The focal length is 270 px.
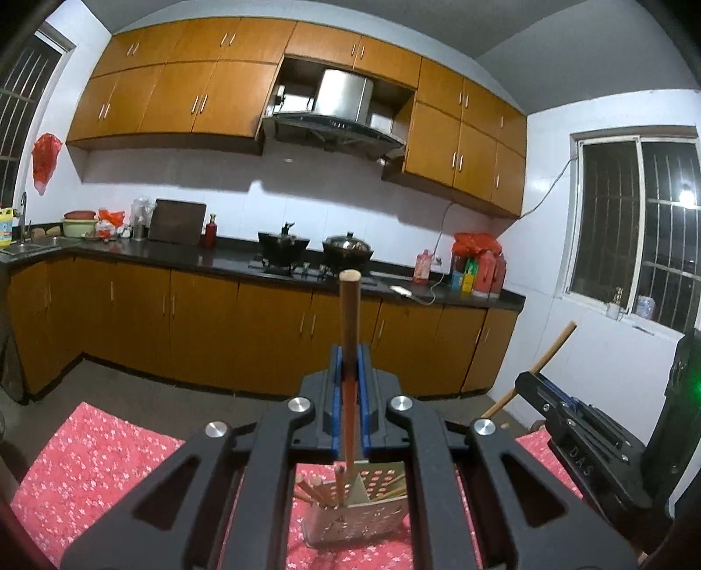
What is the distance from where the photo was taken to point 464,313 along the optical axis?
1599 mm

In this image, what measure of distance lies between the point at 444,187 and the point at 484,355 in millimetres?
1230

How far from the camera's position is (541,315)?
154.9 centimetres

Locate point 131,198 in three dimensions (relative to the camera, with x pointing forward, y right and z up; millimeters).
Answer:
(1424, -1616, 649)

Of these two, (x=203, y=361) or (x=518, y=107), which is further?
(x=518, y=107)

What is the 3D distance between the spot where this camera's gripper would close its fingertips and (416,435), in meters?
0.069

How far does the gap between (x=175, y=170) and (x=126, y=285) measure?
3.000 feet

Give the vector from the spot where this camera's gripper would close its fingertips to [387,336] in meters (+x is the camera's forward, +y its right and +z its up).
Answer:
(1.371, 0.218, -0.251)

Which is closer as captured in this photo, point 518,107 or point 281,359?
point 281,359

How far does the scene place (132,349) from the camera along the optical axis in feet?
3.801

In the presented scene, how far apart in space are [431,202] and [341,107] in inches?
39.95

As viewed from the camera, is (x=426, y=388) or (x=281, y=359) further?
(x=426, y=388)

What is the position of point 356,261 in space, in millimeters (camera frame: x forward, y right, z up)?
(1603, 44, 146)

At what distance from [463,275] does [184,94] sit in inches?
91.97

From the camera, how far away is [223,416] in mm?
1201

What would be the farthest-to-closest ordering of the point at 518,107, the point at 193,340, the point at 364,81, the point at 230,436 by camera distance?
the point at 518,107 → the point at 364,81 → the point at 193,340 → the point at 230,436

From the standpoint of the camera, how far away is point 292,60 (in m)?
1.229

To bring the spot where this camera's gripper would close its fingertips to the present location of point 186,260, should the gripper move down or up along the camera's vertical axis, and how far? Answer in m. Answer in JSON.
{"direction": "up", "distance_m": 0.166}

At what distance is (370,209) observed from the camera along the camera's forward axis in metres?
1.888

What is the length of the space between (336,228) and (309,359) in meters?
0.920

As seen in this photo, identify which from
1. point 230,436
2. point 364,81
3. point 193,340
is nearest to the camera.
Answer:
point 230,436

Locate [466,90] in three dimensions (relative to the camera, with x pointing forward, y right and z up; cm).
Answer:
(146.8, 86.9, 145.6)

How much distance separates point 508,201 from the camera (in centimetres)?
175.1

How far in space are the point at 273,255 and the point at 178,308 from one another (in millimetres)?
607

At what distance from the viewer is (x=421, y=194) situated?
196.0 cm

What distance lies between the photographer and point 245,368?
135.1cm

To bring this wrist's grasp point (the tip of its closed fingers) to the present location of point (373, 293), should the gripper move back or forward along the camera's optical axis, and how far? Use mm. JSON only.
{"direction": "forward", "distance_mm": 1290}
